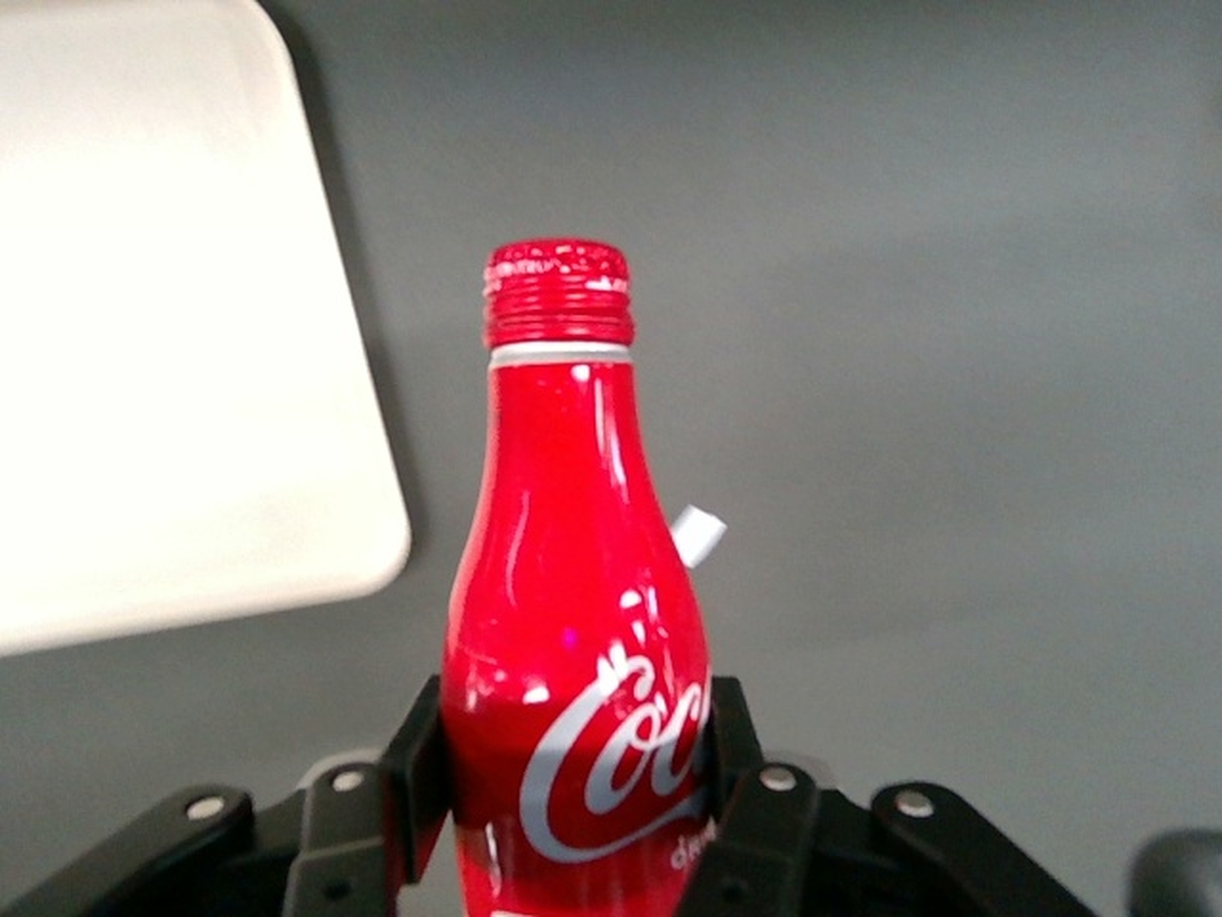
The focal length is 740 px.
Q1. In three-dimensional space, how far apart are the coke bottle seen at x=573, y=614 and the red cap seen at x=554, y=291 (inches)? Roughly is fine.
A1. 2 in

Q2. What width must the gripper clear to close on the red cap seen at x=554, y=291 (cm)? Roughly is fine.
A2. 2 cm

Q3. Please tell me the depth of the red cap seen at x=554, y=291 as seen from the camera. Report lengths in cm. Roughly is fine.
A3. 13 cm

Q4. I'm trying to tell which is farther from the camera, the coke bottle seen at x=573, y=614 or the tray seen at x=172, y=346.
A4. the tray

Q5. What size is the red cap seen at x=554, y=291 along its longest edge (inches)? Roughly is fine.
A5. 1 in

